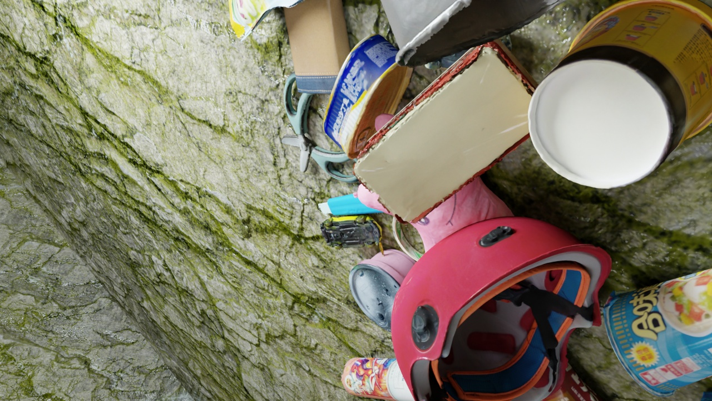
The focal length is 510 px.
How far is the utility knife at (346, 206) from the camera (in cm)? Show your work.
Edge pixels: (318, 204), (382, 212)
Physical span across the line of sight ≈ 9.3 cm
Span in the image = sqrt((382 - 318)^2 + (212 - 204)^2) = 64 px
Distance from the camera = focal length * physical span / span in the image = 510 * 9.3 / 64 = 74.1 cm
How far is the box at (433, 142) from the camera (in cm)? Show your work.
Edge pixels: (376, 194), (526, 71)
Physical span across the line of sight ≈ 17.4 cm
Span in the image = sqrt((526 - 376)^2 + (194 - 71)^2) = 194 px
Distance from the camera = focal length * physical span / span in the image = 510 * 17.4 / 194 = 45.7 cm
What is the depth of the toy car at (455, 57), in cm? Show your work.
Edge pixels: (425, 68), (511, 40)
Physical span across the line of sight ≈ 8.4 cm
Span in the image = sqrt((511 - 425)^2 + (68 - 40)^2) = 90 px
Distance from the camera = focal length * physical span / span in the image = 510 * 8.4 / 90 = 47.6 cm
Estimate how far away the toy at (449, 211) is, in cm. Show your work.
Edge pixels: (375, 119), (512, 215)
Physical span across the line of sight ≈ 18.7 cm
Span in the image = sqrt((512 - 375)^2 + (215 - 119)^2) = 167 px
Distance from the camera = focal length * physical span / span in the image = 510 * 18.7 / 167 = 57.1 cm
